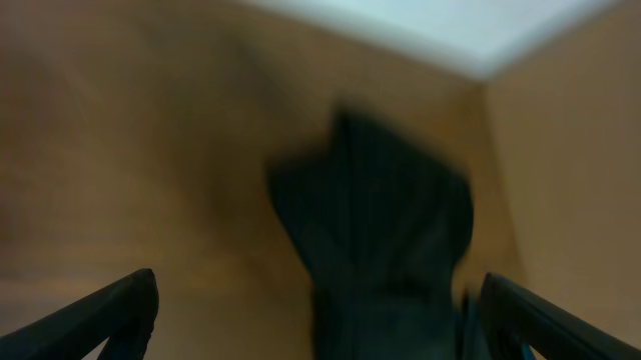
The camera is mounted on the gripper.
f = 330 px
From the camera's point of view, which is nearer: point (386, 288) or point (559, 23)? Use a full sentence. Looking at point (386, 288) and point (559, 23), the camera sits closer to point (386, 288).
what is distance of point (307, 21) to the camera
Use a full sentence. Seen from the camera, point (307, 21) lies at a depth of 41.6 cm.
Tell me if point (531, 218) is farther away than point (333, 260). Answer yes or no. yes
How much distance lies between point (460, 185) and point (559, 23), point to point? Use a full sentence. The distance from point (460, 185) to point (559, 23) is 27.5 cm.
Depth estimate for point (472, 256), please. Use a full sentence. The distance between the camera and point (472, 256) comes out to 45.1 cm.
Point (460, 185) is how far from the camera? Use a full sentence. The depth of point (460, 185) is 47.8 cm.
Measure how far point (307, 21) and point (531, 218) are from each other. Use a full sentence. The estimated distance from point (531, 218) to point (307, 21) is 43.3 cm.
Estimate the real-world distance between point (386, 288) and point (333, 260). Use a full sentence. Between point (386, 288) and point (333, 260), the distance is 7.6 cm.
